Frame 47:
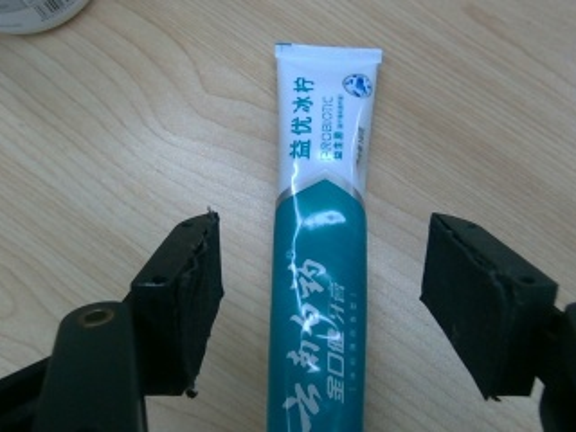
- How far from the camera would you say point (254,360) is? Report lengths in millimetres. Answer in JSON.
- {"estimate_mm": 148}
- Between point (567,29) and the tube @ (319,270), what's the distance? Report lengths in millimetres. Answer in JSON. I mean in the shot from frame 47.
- {"estimate_mm": 167}
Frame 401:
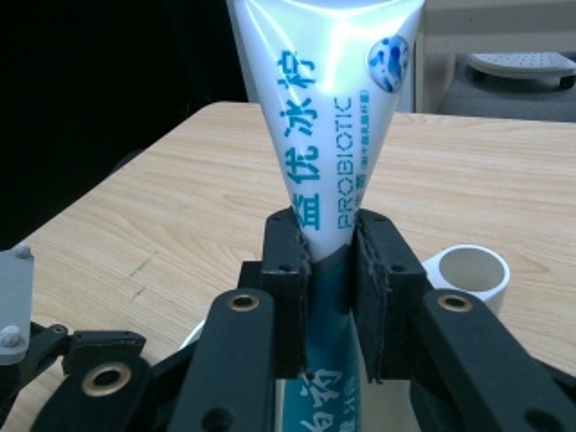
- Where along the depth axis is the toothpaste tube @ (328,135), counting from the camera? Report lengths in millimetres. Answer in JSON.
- {"estimate_mm": 80}
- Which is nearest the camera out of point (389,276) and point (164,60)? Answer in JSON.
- {"estimate": "point (389,276)"}
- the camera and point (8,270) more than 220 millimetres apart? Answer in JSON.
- {"estimate": false}
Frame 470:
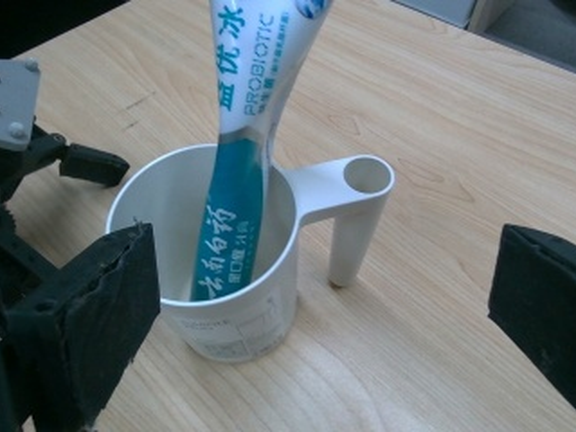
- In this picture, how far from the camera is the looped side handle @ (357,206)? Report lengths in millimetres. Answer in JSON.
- {"estimate_mm": 159}
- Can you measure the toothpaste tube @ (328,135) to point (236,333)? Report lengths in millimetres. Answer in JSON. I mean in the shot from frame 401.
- {"estimate_mm": 43}
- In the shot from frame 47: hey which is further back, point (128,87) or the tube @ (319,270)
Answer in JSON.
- {"estimate": "point (128,87)"}
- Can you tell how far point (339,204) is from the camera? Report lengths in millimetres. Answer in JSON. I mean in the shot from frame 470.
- {"estimate_mm": 154}
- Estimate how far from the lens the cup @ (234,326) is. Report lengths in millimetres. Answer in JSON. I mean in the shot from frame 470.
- {"estimate_mm": 159}
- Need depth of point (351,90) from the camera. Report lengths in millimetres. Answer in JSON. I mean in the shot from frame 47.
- {"estimate_mm": 158}
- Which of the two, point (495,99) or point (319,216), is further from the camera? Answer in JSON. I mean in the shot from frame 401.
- {"estimate": "point (495,99)"}
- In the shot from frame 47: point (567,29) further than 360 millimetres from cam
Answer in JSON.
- {"estimate": false}
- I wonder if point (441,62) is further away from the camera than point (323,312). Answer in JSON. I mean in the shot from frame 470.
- {"estimate": true}
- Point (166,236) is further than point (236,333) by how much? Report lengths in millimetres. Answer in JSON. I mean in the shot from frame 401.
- {"estimate_mm": 269}
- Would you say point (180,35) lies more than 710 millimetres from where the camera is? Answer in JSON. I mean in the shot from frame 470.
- {"estimate": false}
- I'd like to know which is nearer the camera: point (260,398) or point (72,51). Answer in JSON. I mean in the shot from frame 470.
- {"estimate": "point (260,398)"}
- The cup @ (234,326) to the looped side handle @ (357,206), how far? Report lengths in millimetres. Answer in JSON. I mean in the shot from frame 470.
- {"estimate_mm": 70}
